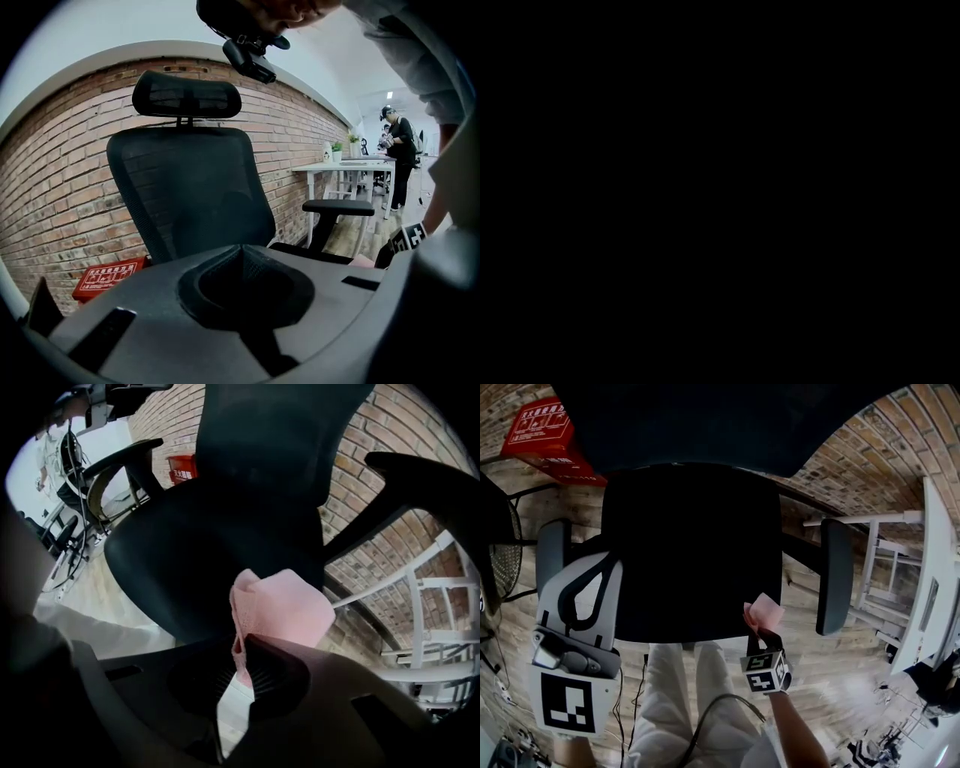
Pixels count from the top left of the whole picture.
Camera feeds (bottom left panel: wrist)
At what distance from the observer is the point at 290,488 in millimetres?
292

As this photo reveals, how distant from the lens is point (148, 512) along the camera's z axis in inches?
9.32

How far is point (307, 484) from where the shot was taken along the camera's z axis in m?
0.256

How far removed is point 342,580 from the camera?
559 mm

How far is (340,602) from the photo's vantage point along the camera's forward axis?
0.486m

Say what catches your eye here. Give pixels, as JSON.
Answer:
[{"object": "armrest", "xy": [420, 475]}, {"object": "cloth", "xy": [281, 605]}, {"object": "seat", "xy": [196, 557]}]

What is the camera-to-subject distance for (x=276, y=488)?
31.3 centimetres

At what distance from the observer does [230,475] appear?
1.104ft
